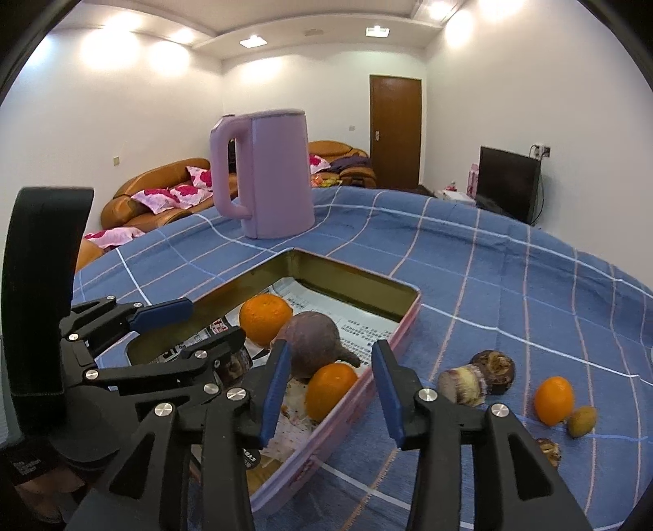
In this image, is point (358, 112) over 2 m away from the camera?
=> yes
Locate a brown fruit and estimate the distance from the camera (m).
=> (494, 365), 0.153 m
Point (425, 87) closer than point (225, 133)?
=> no
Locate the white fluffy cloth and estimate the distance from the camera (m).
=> The camera can't see the white fluffy cloth from here.
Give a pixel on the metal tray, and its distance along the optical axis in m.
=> (359, 280), 0.230 m
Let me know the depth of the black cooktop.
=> I don't see the black cooktop anywhere in the frame.
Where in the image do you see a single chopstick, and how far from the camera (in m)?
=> I can't spot any single chopstick.
